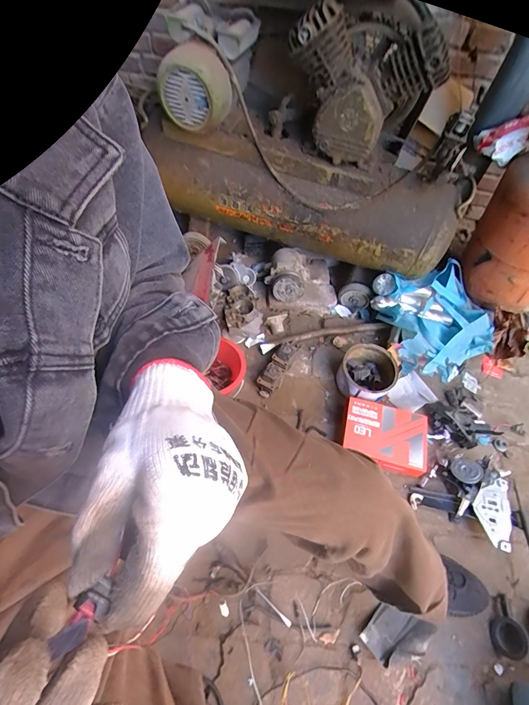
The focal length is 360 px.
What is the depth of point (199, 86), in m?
0.769
